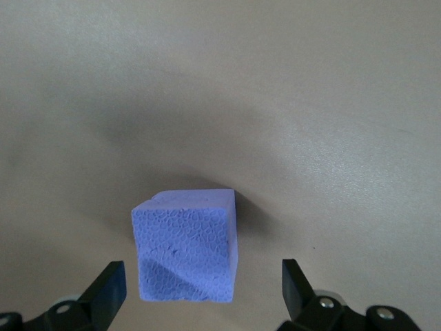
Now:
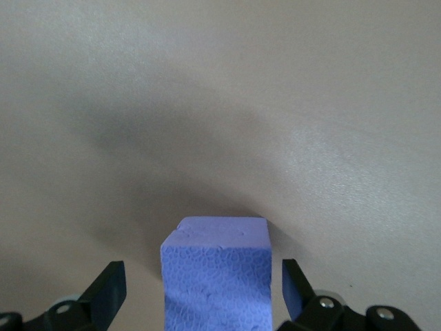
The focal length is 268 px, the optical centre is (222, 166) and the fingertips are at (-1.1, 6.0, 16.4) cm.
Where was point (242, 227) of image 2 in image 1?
[209, 195]
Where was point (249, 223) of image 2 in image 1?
[217, 193]
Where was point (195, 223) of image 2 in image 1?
[168, 195]
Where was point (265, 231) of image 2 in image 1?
[230, 198]
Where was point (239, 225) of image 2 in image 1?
[207, 194]
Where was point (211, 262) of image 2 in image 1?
[175, 222]
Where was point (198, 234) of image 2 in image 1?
[167, 201]
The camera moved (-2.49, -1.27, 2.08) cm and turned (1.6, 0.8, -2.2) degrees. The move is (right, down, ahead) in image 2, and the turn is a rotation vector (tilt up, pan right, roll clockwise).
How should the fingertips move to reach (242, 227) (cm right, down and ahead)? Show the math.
Match in image 1: (209, 195)
Lens distortion: small
Without the rotation = (209, 195) rotated by (-1.6, -0.8, 2.2) degrees = (204, 202)
Disparity in x = 204 − 242 = -38 px
Pixels from centre = 204 − 222 = -18 px
Depth = (focal length × move right − pixels from centre × move ahead) ÷ disparity = (268 × (-2.49) − (-18) × 2.08) ÷ (-38) = (-667.32 − (-37.44)) ÷ (-38) = -629.88 ÷ (-38) = 16.6 cm
Right of the camera = (x − centre x) × depth ÷ focal length = (242 − 222) × 16.6 ÷ 268 = 1.2 cm
Down from the camera = (y − centre y) × depth ÷ focal length = (227 − 166) × 16.6 ÷ 268 = 3.8 cm
From the fingertips = (right, down, depth) − fingertips = (1.2, 3.8, 16.6) − (-1.1, 6.0, 16.4) = (2.3, -2.2, 0.2) cm
Is that point where the fingertips would close? no
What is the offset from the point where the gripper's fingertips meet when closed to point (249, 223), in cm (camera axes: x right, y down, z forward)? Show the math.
Match in image 1: (217, 193)
Lens distortion: small
Without the rotation = (217, 193) rotated by (-1.6, -0.8, 2.2) degrees = (212, 200)
Disparity in x = 212 − 249 = -37 px
Pixels from centre = 212 − 222 = -10 px
Depth = (focal length × move right − pixels from centre × move ahead) ÷ disparity = (268 × (-2.49) − (-10) × 2.08) ÷ (-37) = (-667.32 − (-20.8)) ÷ (-37) = -646.52 ÷ (-37) = 17.5 cm
Right of the camera = (x − centre x) × depth ÷ focal length = (249 − 222) × 17.5 ÷ 268 = 1.8 cm
Down from the camera = (y − centre y) × depth ÷ focal length = (223 − 166) × 17.5 ÷ 268 = 3.7 cm
From the fingertips = (right, down, depth) − fingertips = (1.8, 3.7, 17.5) − (-1.1, 6.0, 16.4) = (2.9, -2.3, 1.1) cm
Is that point where the fingertips would close? no
